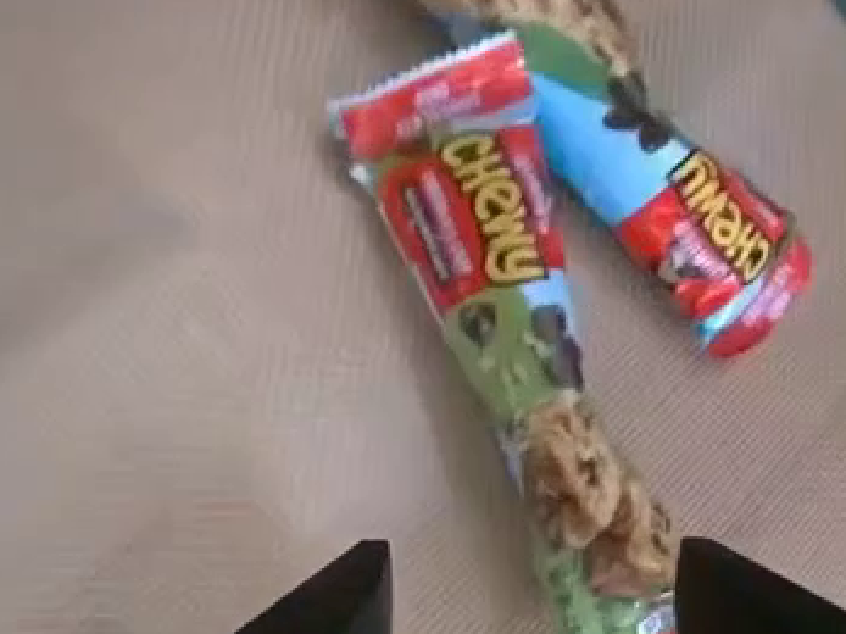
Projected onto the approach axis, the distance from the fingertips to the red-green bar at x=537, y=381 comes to 4.6 centimetres.
